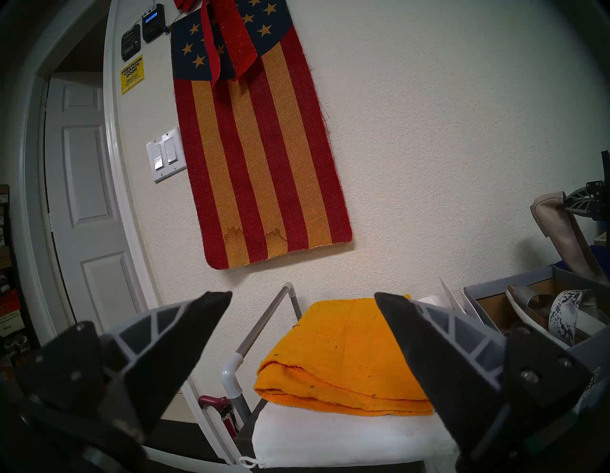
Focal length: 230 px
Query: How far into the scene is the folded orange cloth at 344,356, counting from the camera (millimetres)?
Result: The folded orange cloth at 344,356 is at a depth of 229 mm.
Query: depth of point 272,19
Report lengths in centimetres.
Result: The range from the camera to point 272,19 is 47 cm.
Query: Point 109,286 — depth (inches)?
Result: Along the camera's viewing axis, point 109,286 is 43 in out.
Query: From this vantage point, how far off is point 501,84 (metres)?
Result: The camera is separated from point 501,84 by 0.39 m.
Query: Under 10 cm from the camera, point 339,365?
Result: no
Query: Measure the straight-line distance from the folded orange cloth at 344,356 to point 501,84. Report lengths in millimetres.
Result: A string stretched from the folded orange cloth at 344,356 to point 501,84 would measure 609 mm.
